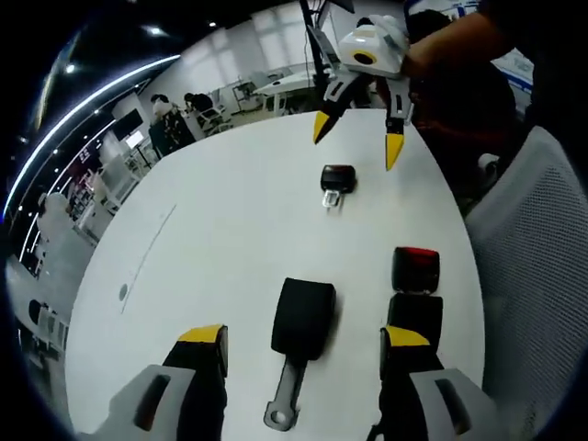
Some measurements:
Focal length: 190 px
Less than 6.4 inches between the lens and the spot at 248,282?
nope

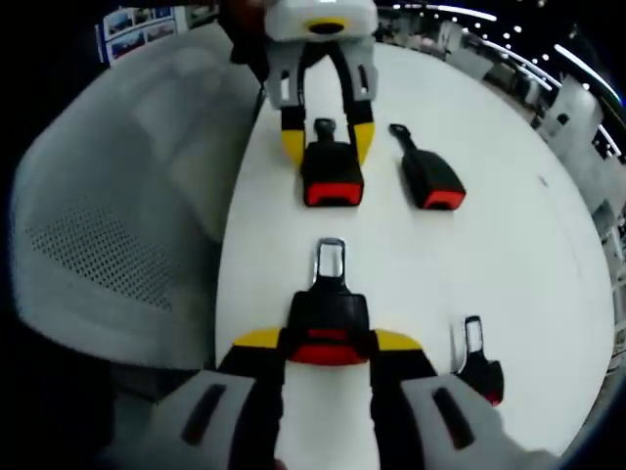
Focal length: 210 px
Less than 6 inches between the lens and the spot at 378,95?
nope

